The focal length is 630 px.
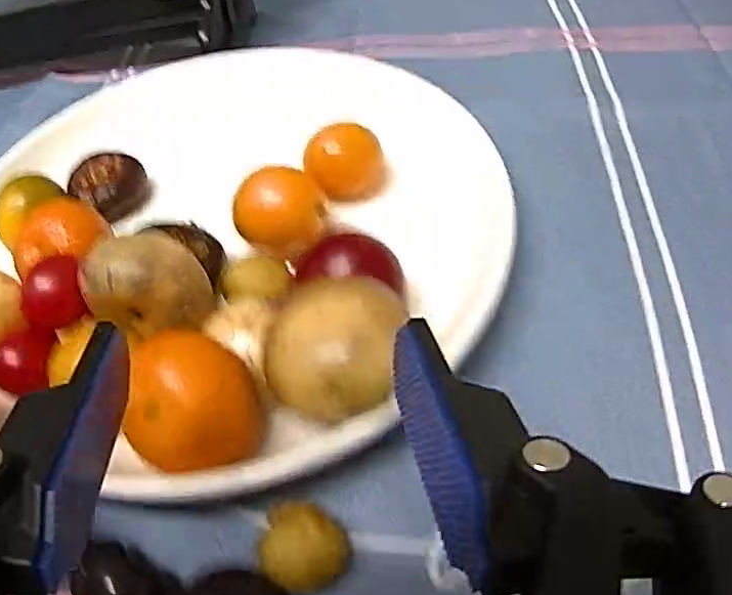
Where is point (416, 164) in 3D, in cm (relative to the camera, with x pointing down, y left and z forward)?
(-6.0, -2.3, 28.2)

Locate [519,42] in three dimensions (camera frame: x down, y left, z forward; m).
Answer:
(-0.144, -0.094, 0.341)

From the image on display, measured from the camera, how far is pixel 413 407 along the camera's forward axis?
115 mm

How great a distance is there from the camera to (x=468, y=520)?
8.3 cm

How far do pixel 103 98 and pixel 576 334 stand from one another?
0.893ft

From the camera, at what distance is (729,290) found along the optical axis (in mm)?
221

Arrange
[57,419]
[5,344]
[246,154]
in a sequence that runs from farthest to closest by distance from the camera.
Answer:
[246,154]
[5,344]
[57,419]

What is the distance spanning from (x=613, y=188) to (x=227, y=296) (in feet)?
0.562

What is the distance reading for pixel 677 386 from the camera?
0.203 metres

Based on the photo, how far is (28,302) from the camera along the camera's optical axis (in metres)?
0.207

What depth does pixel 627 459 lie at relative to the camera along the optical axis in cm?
19.1

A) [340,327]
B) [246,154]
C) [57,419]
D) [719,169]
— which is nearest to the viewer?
[57,419]

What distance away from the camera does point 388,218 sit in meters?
0.272

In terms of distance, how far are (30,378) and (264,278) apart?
0.094 m

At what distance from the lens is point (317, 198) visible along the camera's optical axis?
9.86 inches

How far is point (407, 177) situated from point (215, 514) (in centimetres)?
16.6

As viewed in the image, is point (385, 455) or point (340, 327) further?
point (385, 455)

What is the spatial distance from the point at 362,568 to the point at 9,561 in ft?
0.447

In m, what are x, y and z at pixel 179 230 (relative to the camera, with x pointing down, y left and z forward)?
(-0.026, 0.075, 0.245)

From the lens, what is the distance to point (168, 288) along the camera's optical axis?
0.639 feet

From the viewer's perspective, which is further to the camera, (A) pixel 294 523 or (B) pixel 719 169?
(B) pixel 719 169

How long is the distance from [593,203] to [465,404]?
189 mm

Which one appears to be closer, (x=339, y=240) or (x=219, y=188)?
(x=339, y=240)
